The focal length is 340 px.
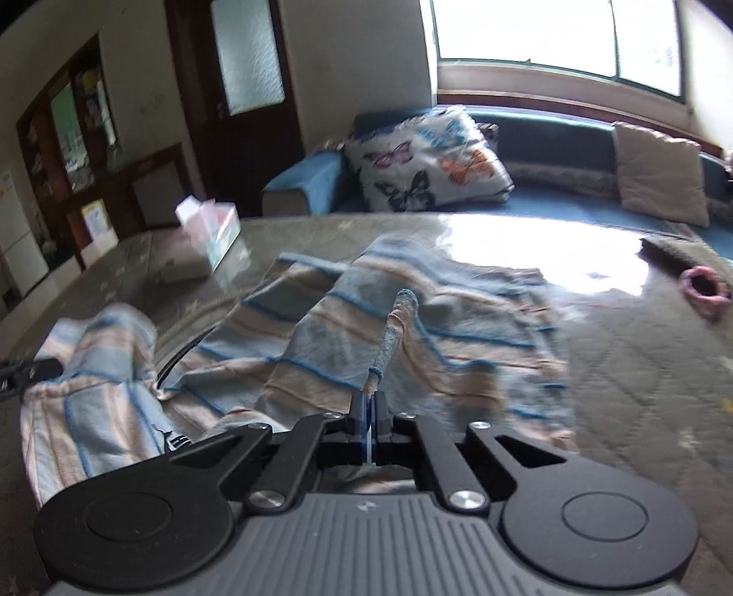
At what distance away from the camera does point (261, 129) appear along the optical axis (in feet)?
6.33

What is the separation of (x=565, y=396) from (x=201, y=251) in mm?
415

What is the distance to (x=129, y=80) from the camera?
5.344 feet

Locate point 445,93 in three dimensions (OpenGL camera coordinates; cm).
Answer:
(45.9, 130.3, -163.2)

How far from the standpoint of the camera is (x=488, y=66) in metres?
1.70

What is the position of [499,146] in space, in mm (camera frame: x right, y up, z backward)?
(653, 840, -1422)

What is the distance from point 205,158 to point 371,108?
1.25 m

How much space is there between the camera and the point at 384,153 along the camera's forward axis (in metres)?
1.33

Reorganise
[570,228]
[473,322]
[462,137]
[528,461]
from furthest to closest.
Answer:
[462,137], [570,228], [473,322], [528,461]

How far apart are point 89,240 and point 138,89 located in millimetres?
2095

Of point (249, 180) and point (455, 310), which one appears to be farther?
point (249, 180)

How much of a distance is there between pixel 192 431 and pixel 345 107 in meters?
1.88

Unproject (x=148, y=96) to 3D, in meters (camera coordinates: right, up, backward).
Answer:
(-1.600, 1.624, -1.715)

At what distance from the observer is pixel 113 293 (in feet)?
1.41

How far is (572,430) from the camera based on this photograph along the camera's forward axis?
7.11 inches

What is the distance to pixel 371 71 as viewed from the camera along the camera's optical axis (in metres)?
1.48

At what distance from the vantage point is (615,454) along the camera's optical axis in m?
0.16

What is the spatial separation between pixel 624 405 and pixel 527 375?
0.08 m

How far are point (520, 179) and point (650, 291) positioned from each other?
4.729 feet

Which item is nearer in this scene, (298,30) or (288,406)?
(288,406)

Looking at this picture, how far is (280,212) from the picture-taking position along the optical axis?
1.21m

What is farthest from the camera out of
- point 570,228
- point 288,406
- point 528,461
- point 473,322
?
point 570,228

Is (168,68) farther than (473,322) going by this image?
Yes
